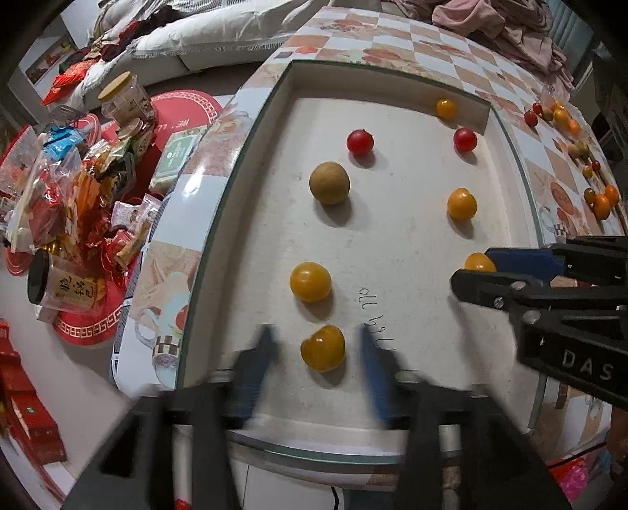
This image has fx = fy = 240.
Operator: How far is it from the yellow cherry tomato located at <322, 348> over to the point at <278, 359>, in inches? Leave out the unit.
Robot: 1.3
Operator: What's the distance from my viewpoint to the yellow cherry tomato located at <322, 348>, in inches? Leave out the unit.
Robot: 4.3
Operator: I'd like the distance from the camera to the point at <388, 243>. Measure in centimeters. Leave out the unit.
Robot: 14.5
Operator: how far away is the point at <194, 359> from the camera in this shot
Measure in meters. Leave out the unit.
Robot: 0.110
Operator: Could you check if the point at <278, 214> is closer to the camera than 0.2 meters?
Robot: Yes
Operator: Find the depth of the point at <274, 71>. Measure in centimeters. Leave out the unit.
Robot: 21.5
